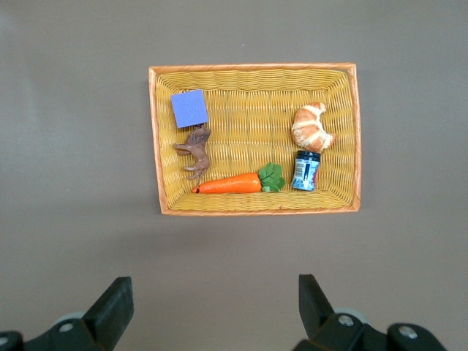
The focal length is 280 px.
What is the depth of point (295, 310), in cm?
62.1
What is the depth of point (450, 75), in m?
0.59
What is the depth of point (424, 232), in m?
0.61
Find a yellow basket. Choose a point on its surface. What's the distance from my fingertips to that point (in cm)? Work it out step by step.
Where the fingertips would meet: at (217, 279), depth: about 16.4 cm
Yellow basket: at (241, 96), depth: about 58.6 cm
Forward = object depth - fingertip depth = 58.6 - 16.4 = 42.2 cm
Right of the fingertips: about 2.3 cm
Down from the fingertips: about -22.6 cm
Total distance = sqrt(forward^2 + right^2 + down^2) = sqrt(42.2^2 + 2.3^2 + (-22.6)^2) = 47.9 cm
